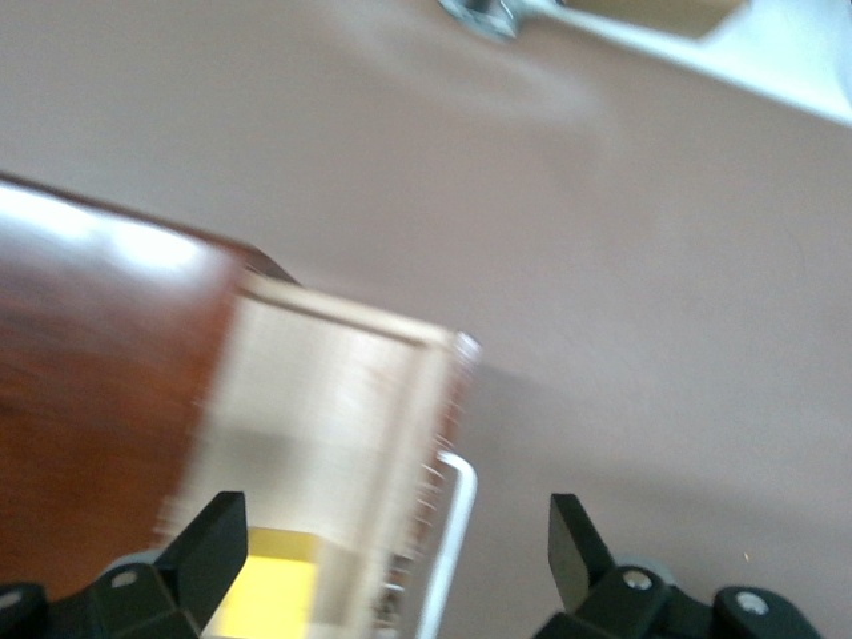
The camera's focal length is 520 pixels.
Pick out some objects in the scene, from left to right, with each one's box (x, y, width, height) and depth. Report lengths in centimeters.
brown wooden cabinet: [0, 178, 286, 420]; 26.9 cm
yellow block: [205, 529, 115, 110]; 31.2 cm

